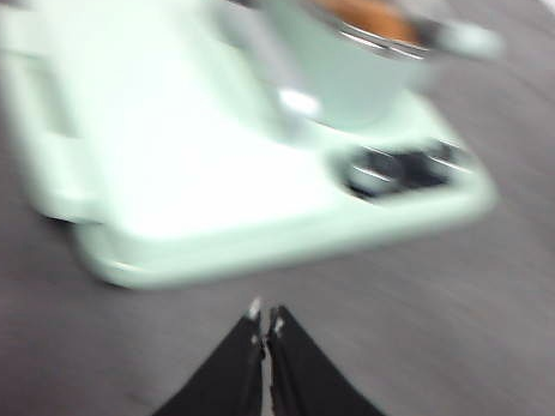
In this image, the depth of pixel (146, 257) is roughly 31.7 centimetres.
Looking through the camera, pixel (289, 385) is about 8.9 centimetres away.
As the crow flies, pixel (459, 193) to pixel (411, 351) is 13.9 centimetres.
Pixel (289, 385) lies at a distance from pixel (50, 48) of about 34.4 centimetres.
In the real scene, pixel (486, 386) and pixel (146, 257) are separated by 27.9 centimetres, point to point.
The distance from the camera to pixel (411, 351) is 42.0 centimetres.
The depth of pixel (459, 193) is 46.2 centimetres.
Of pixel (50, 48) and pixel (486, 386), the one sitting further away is pixel (486, 386).
